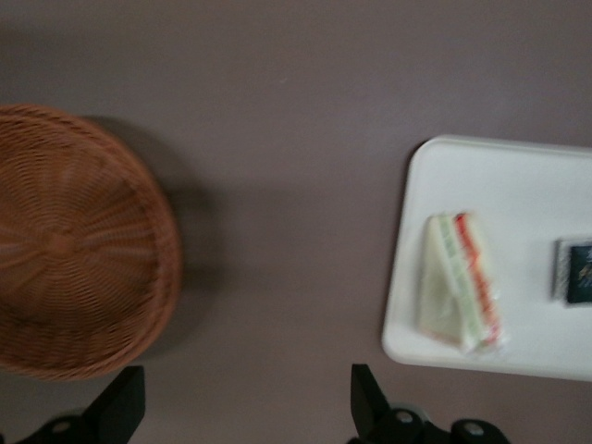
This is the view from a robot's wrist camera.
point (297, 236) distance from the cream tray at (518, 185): 25.0 cm
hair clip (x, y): hair clip not visible
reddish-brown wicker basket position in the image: (65, 240)
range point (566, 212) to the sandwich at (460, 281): 13.8 cm
